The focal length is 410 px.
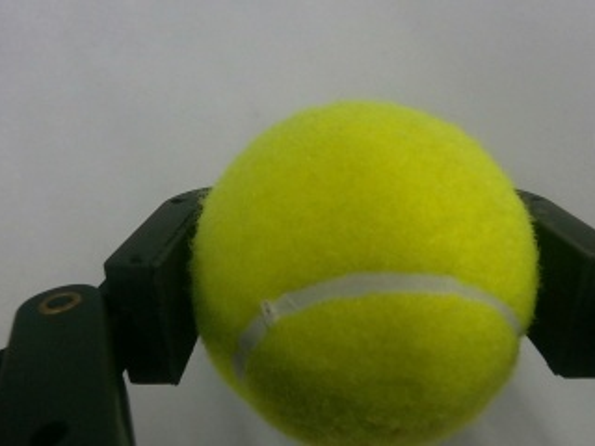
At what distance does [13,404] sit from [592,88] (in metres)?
0.170

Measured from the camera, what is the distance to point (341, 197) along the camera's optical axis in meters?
0.063

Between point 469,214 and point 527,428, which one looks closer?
point 469,214

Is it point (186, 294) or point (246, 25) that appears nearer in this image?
point (186, 294)

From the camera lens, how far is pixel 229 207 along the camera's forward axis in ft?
0.238

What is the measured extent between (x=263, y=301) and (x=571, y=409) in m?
0.109

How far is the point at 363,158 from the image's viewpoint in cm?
6.5

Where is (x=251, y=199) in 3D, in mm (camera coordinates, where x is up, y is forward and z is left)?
(4, 70, 8)

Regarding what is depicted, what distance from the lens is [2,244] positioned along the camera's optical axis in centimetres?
14.4

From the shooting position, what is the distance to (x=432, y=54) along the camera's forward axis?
0.137m

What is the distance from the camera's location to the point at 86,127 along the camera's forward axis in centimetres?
14.8

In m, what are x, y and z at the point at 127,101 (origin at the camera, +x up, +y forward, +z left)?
(0.044, 0.148, 0.061)

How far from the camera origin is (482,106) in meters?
0.132

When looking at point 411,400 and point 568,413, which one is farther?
point 568,413

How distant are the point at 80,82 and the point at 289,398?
0.458ft

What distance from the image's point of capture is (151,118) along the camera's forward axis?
146 millimetres

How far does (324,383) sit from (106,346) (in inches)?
1.32
